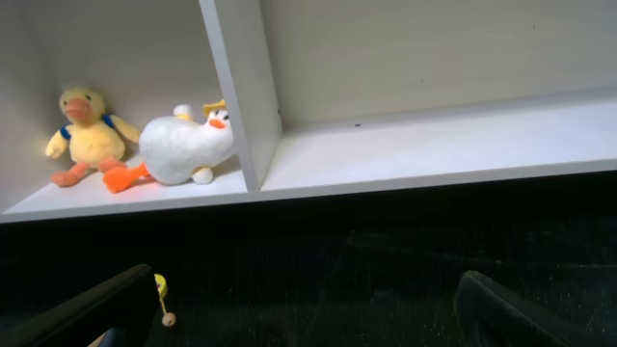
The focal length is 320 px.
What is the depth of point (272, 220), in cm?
42.6
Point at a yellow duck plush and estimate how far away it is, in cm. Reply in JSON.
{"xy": [86, 135], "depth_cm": 41.4}
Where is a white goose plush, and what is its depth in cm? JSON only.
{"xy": [183, 145], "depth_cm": 33.0}
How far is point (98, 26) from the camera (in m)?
0.414
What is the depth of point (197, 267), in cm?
36.7
